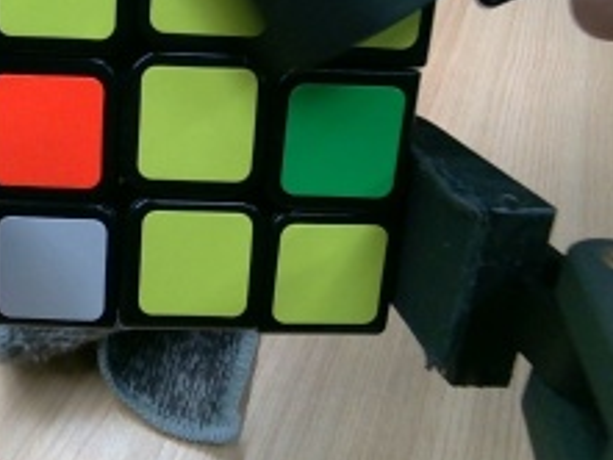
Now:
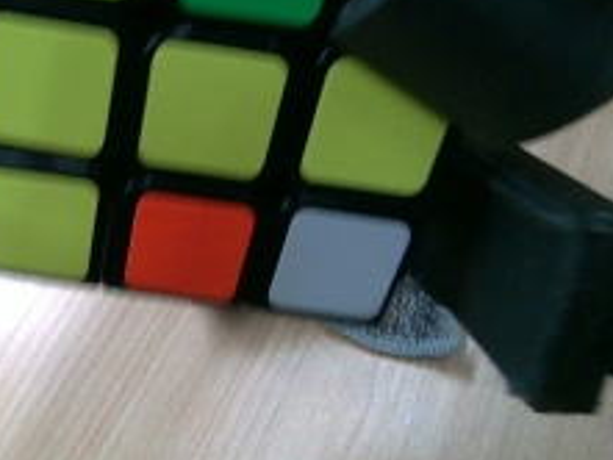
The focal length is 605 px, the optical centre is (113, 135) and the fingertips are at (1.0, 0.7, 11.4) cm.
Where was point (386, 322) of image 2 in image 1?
[177, 405]
